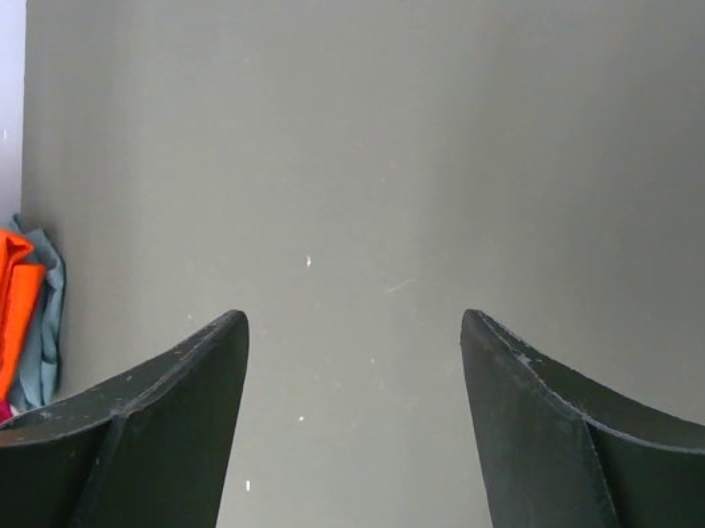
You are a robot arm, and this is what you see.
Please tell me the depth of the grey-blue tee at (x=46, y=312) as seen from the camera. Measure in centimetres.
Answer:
62.8 centimetres.
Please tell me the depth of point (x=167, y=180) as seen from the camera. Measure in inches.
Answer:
18.1 inches.
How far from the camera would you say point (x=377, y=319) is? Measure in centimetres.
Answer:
30.7 centimetres.
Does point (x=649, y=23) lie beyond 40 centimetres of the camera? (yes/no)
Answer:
No.
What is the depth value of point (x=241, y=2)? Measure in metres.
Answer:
0.378 metres.
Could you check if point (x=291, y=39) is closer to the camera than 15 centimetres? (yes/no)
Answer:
No.
